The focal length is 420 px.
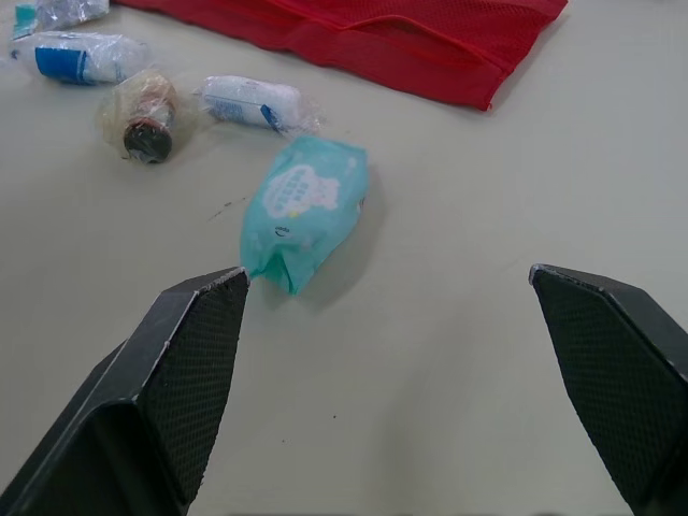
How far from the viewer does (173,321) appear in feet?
0.22

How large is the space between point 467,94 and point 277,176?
15.9cm

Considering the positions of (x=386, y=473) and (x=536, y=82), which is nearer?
(x=386, y=473)

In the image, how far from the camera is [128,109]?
0.26 m

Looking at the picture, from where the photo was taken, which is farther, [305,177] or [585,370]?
[305,177]

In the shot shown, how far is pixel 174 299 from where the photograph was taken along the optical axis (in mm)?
74

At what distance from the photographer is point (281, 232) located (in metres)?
0.17

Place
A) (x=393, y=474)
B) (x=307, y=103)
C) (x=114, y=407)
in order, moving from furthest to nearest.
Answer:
(x=307, y=103)
(x=393, y=474)
(x=114, y=407)

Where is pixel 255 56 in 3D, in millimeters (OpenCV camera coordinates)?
(-74, -166, 342)

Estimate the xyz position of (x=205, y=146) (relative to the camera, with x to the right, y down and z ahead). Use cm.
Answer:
(-8.8, -7.1, 26.4)

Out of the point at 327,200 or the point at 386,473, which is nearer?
the point at 386,473

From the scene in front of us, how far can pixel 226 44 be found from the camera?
1.178 feet

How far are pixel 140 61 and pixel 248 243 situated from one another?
230mm

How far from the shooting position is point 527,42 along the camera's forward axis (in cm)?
32.5

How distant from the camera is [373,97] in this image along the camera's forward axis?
29.4cm

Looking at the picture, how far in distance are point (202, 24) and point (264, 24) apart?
6.5cm

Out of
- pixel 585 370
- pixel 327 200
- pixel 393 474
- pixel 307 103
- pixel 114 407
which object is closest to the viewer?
pixel 114 407

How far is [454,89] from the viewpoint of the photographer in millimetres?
285

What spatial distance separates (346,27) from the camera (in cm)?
33.4

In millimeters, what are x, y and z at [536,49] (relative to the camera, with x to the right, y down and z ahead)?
(156, -170, 337)

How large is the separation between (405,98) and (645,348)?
260 mm

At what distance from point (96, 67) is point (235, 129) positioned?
0.446 ft

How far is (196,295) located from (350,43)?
30.5 centimetres
